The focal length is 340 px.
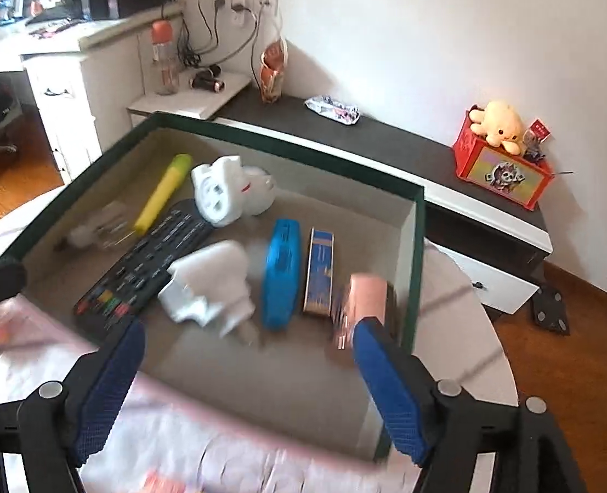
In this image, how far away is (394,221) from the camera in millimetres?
324

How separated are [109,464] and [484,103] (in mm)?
1287

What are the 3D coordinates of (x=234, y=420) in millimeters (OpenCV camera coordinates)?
(-31, 88, 152)

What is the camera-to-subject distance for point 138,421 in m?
0.18

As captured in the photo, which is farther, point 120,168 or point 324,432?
point 120,168

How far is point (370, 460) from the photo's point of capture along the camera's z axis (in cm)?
14.7

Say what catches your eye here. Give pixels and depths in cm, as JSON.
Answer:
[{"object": "black remote", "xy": [144, 268], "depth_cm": 23.0}, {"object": "blue case", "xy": [281, 276], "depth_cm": 24.8}, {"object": "yellow highlighter", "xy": [163, 191], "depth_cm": 27.5}, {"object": "white round toy", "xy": [226, 188], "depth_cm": 24.7}, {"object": "small blue-and-gold box", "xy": [318, 271], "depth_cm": 25.9}, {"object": "green-rimmed box", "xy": [418, 254], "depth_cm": 24.3}]

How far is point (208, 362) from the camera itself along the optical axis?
21.2 centimetres

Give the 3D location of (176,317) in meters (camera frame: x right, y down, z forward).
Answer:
(-0.088, 0.051, 0.224)

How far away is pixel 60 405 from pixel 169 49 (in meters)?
1.11

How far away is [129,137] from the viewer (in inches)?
10.92

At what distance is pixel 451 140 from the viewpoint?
3.694 ft

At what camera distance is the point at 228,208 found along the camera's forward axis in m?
0.25

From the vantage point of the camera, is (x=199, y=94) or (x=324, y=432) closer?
(x=324, y=432)

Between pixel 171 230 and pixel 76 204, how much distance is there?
8.7 centimetres

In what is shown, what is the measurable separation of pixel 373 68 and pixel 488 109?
41.2cm

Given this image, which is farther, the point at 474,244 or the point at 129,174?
the point at 474,244

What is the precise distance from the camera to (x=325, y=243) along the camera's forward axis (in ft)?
0.91
